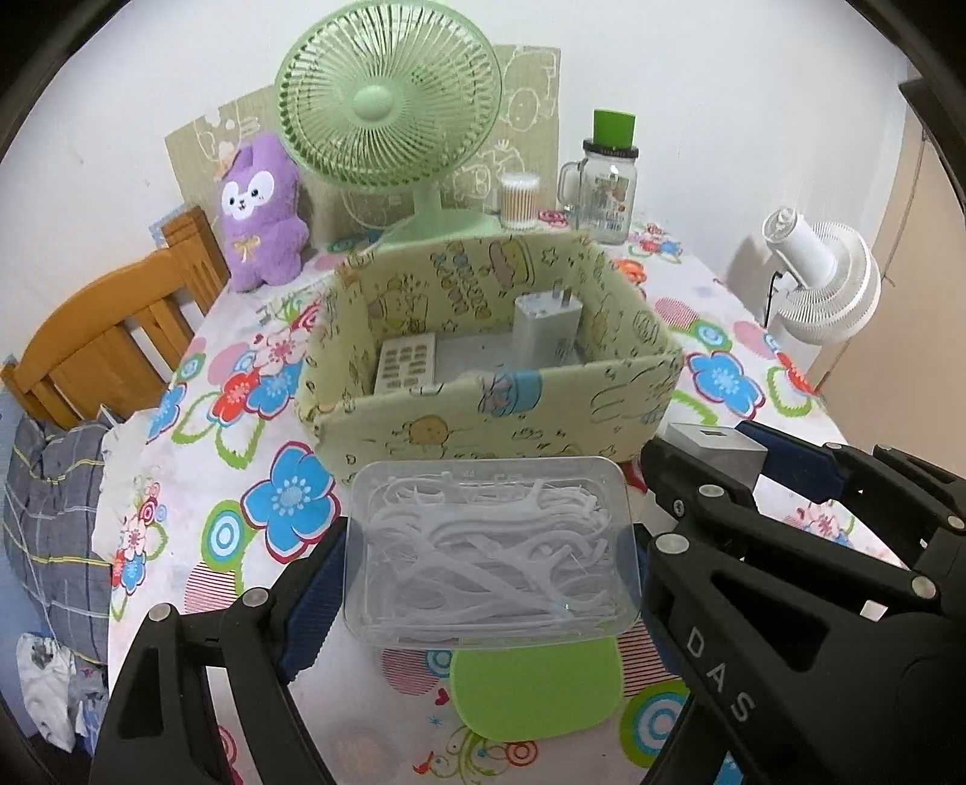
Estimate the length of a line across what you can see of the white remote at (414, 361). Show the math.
Actual span ~ 4.7 cm
Endpoints: (377, 369), (435, 357)
Apparent span = sqrt((435 - 377)**2 + (369 - 357)**2) = 59 px
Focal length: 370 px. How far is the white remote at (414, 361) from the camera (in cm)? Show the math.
Depth = focal length * actual span / apparent span = 370 * 4.7 / 59 = 29.5 cm
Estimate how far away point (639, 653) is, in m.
0.171
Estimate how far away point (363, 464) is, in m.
0.192
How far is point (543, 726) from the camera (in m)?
0.146
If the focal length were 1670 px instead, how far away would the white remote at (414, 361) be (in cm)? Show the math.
Depth = focal length * actual span / apparent span = 1670 * 4.7 / 59 = 133.0 cm
